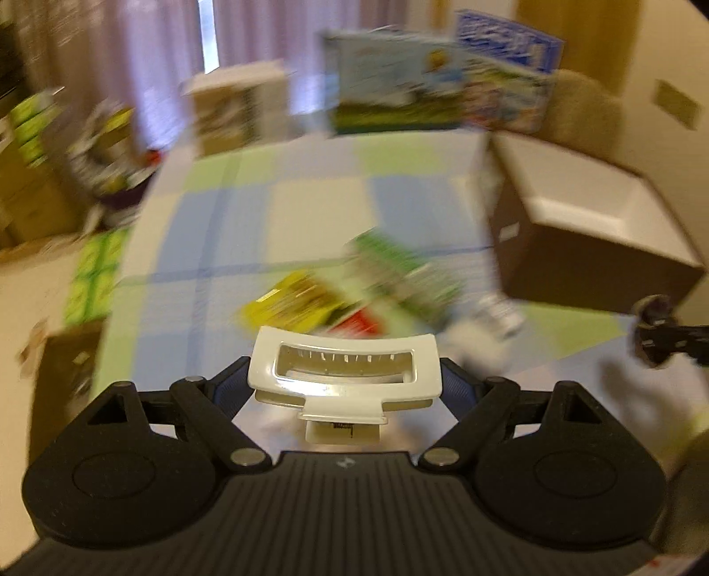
* **the white plastic clip at <344, 377> depth estimate:** 0.139 m.
* **larger camera distance the surface at <361, 11> or the checked worktop at <266, 213>:** The surface at <361, 11>.
* **the surface at <79, 148> depth value:** 0.715 m.
* **depth gap the surface at <110, 194> vs the surface at <282, 218>:** 0.412 m.
